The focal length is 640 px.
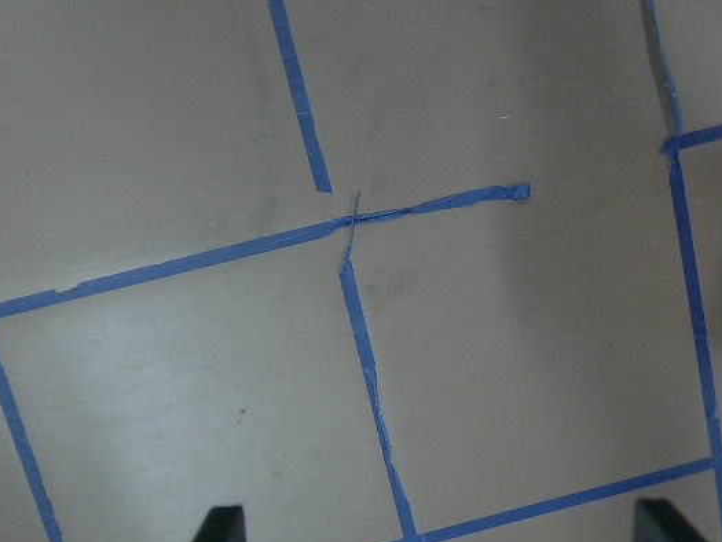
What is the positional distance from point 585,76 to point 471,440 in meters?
0.265

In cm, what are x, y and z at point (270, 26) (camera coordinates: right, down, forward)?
(-5.8, -15.6, 41.4)

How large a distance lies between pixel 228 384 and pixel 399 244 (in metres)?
0.153

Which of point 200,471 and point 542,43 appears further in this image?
point 200,471

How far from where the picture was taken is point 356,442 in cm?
45.4

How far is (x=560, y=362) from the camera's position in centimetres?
45.1

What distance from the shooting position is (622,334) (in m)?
0.450

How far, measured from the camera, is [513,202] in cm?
43.4

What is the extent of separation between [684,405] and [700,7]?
0.278 metres

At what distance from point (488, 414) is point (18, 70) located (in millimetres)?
386

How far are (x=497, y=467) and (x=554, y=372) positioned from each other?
0.082 metres

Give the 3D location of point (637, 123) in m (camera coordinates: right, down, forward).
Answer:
(0.188, -0.101, 0.429)

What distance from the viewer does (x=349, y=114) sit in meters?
0.423

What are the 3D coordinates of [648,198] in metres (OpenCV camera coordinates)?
(0.199, -0.050, 0.437)

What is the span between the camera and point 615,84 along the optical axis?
0.425 m

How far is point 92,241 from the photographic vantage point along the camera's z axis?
0.429m

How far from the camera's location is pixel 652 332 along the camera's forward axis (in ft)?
1.476

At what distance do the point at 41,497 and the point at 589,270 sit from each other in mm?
416

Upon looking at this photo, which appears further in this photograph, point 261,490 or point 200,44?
point 261,490

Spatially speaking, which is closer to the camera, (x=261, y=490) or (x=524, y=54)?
(x=524, y=54)

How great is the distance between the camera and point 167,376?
0.443 meters
